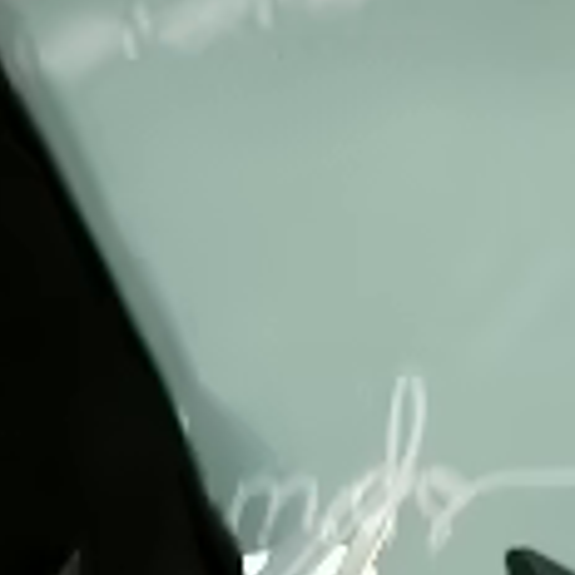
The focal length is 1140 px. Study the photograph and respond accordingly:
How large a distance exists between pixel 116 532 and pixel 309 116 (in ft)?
0.403

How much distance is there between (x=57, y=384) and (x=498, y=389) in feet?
0.368

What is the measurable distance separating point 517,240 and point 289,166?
0.176 ft

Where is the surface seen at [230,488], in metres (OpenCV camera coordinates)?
(-0.015, 0.052, 0.290)

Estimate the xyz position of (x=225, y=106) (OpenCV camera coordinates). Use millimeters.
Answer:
(-14, -40, 255)

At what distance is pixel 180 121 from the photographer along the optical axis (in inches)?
10.34

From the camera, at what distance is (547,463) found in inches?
9.70

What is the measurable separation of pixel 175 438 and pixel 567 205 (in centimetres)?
11.6

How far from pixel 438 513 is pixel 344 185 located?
0.263 ft

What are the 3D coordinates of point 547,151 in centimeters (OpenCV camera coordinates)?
(5.1, -2.7, 22.5)

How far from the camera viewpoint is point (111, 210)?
0.923 ft

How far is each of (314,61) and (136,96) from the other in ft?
0.157

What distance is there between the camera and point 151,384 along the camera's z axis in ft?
0.931

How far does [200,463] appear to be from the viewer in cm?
29.3

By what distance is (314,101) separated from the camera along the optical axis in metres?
0.244

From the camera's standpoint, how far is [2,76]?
10.84 inches

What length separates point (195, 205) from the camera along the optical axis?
0.269 metres

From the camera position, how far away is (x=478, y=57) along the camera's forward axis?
22.6 centimetres
